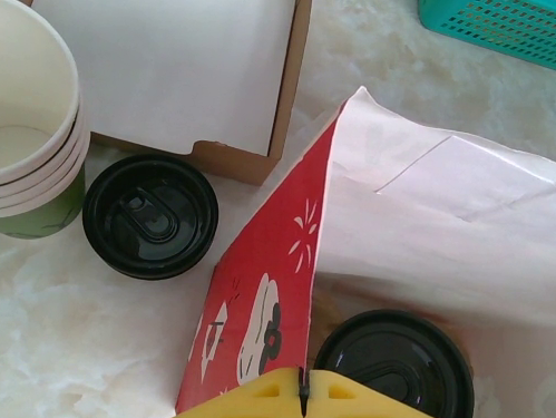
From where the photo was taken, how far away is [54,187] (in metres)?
0.225

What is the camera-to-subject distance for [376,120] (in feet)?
0.358

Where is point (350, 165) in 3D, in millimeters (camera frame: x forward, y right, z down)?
(131, 22, -13)

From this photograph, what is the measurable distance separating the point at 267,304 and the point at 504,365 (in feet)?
0.870

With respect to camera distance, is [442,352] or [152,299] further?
[152,299]

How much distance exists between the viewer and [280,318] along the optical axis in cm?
11.1

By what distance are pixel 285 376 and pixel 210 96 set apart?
1.053ft

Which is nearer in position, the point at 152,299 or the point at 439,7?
the point at 152,299

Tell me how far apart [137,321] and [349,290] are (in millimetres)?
154

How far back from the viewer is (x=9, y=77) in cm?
23.4

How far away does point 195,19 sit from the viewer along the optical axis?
0.390m

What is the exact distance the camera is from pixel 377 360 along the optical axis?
0.234 m

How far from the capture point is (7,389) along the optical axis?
11.15 inches

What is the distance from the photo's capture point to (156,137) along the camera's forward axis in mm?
350

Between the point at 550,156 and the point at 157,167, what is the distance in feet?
1.431

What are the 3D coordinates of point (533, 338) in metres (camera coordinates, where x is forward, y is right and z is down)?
(0.290, 0.178, 0.090)

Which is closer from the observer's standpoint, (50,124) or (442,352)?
(442,352)

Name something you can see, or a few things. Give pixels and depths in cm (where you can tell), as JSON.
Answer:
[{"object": "teal basket", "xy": [532, 29], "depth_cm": 45.1}, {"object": "box", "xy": [176, 62], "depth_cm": 37.3}, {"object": "loose lid", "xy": [150, 216], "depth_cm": 32.3}, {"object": "bag", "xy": [454, 219]}, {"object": "coffee", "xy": [398, 365], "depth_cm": 23.2}, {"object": "table", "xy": [54, 352], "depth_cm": 29.7}]
